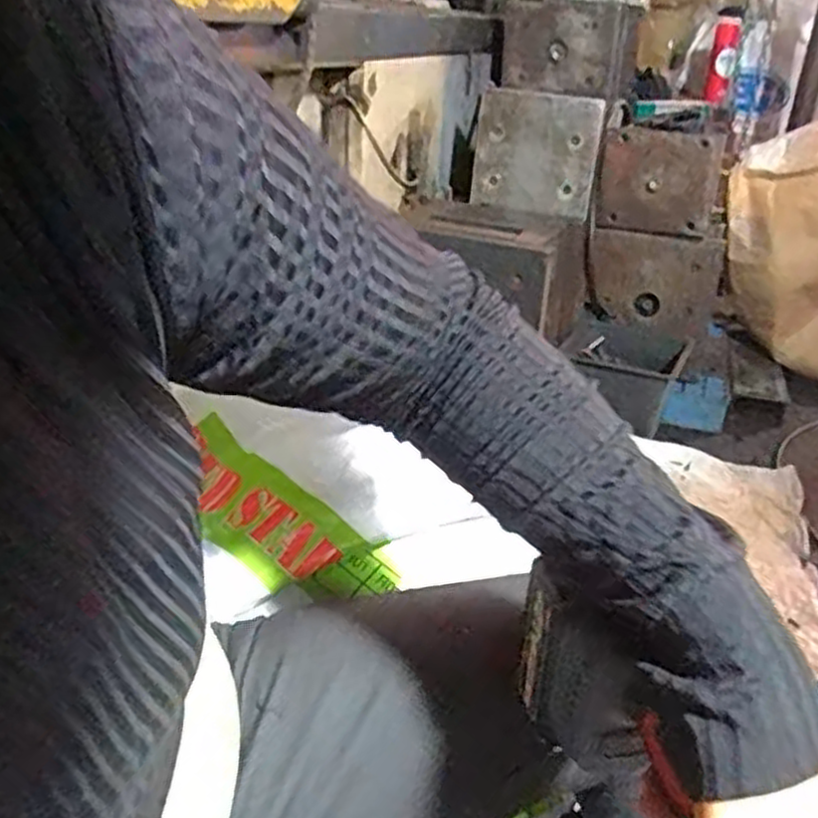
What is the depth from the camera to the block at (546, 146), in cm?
158.2
